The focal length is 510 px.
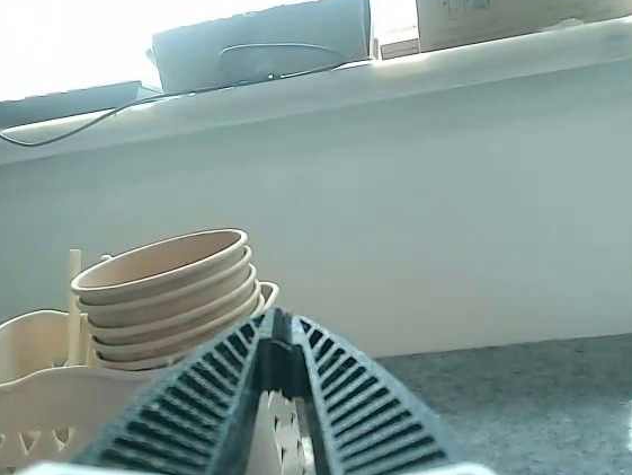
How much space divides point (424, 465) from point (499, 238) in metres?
0.415

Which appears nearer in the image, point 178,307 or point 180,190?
point 178,307

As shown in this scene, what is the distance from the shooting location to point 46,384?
7.95 inches

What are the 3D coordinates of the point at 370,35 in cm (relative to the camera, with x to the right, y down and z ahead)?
(4.3, -16.0, 40.0)

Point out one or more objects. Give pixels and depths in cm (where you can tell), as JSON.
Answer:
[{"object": "basket wall", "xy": [38, 405], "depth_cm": 20.6}, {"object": "window ledge", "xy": [394, 67]}]

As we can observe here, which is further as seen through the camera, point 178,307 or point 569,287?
point 569,287

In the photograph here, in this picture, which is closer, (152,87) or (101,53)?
(152,87)

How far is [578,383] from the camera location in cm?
40.9

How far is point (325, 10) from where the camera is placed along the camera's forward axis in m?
0.398

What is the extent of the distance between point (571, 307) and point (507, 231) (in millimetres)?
94

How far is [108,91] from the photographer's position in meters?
0.463

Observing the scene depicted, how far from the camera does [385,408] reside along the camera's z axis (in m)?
0.095

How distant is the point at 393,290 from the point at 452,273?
5.7 centimetres

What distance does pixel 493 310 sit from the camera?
483mm

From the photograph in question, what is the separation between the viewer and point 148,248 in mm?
254

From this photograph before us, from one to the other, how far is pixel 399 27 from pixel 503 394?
1.722 ft

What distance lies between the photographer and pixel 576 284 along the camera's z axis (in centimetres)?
46.7

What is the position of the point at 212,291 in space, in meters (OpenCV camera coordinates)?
(-0.040, 0.021, 0.198)
